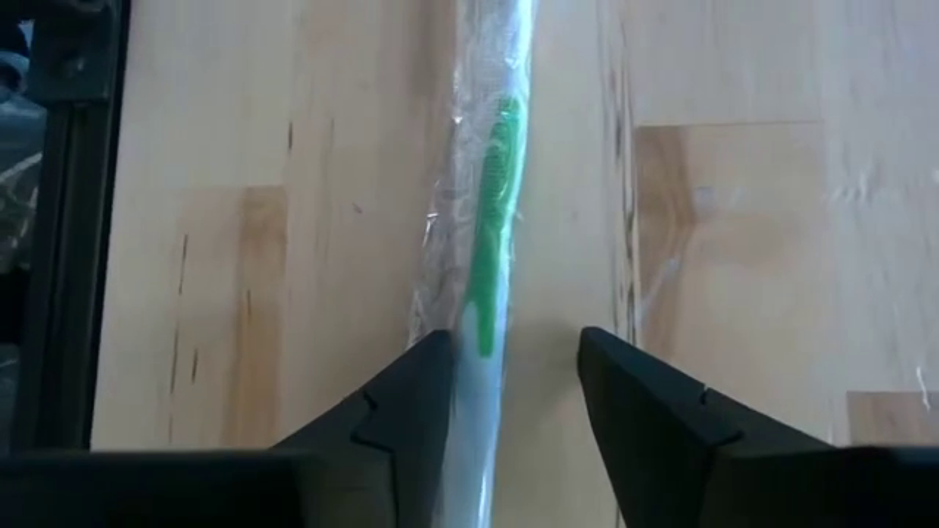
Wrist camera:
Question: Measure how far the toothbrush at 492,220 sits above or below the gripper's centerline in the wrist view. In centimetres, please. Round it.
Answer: 3 cm up in the tool frame.

